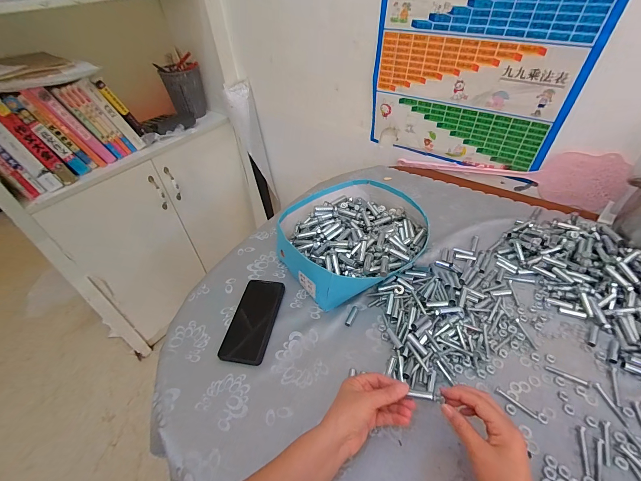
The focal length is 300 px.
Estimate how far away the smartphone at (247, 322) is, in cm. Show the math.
Edges: (265, 280), (238, 363)
Actual size across the line of sight ≈ 16.0 cm
Size in pixels = √((265 - 238)² + (363 - 280)²) = 87 px
Depth = focal length · actual size / size in pixels = 300 · 16.0 / 87 = 55.2 cm
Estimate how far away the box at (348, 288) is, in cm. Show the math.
Edges: (289, 271), (413, 200)
Actual size across the line of sight ≈ 30.5 cm
Size in pixels = √((413 - 289)² + (271 - 200)²) = 143 px
Depth = focal length · actual size / size in pixels = 300 · 30.5 / 143 = 64.0 cm
